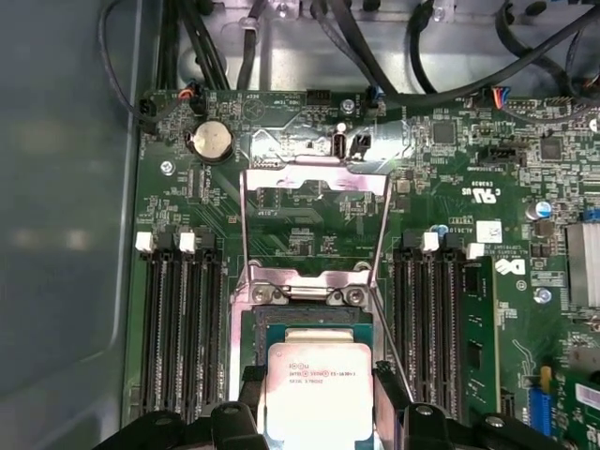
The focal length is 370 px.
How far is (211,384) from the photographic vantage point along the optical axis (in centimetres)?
18.2

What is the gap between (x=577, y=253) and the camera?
0.185m

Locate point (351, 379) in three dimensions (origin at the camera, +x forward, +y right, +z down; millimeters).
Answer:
(150, 21, 61)

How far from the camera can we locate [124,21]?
0.181 m

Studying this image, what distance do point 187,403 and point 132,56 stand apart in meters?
0.178

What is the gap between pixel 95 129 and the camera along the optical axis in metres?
0.160

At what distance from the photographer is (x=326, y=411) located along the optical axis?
0.148 metres

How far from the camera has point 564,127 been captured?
0.200m

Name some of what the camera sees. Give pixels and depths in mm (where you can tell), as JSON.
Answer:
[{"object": "coin battery", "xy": [212, 138], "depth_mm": 192}, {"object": "cpu cover", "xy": [318, 178]}]

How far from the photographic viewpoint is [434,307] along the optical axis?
0.184m

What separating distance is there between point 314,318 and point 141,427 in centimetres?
8.1

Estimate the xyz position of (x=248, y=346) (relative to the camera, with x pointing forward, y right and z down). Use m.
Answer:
(0.183, -0.024, 0.058)

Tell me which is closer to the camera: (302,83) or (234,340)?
(234,340)

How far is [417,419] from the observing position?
0.333 ft

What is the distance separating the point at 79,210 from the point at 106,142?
3.8 centimetres

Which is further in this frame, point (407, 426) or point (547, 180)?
point (547, 180)

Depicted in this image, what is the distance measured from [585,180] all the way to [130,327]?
24.9cm

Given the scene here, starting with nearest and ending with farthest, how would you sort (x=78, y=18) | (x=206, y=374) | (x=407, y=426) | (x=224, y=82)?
(x=407, y=426), (x=78, y=18), (x=206, y=374), (x=224, y=82)
